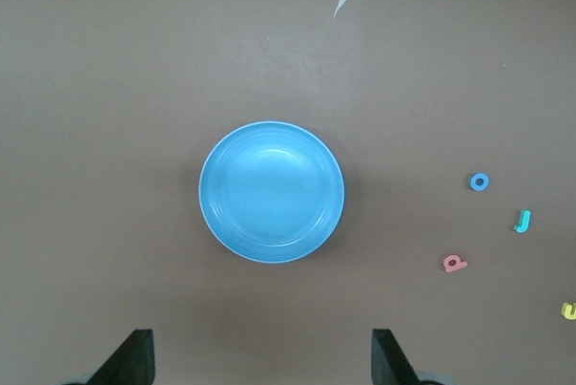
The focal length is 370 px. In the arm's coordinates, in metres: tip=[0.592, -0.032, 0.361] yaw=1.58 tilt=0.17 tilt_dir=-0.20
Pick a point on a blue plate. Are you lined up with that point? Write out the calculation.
Blue plate: pixel (270, 181)
Going straight down, the gripper lands at: (288, 175)
Error right in the image ≈ -0.026 m
Error up in the image ≈ -0.008 m
Image right, in the arm's axes = (cos(yaw), sin(yaw)) = (cos(1.58), sin(1.58)) = (-0.009, 1.000)
Image up, in the arm's axes = (-sin(yaw), cos(yaw)) = (-1.000, -0.009)
Move = error right · image right + error up · image up = -0.026 · (-0.009, 1.000) + (-0.008) · (-1.000, -0.009) = (0.008, -0.026) m
Target = tip + move = (0.592, -0.032) + (0.008, -0.026) = (0.600, -0.058) m
Distance to move = √(0.008² + (-0.026)²) = 0.027 m
Lined up (within 0.02 m)? 0.027 ≥ 0.02, so no
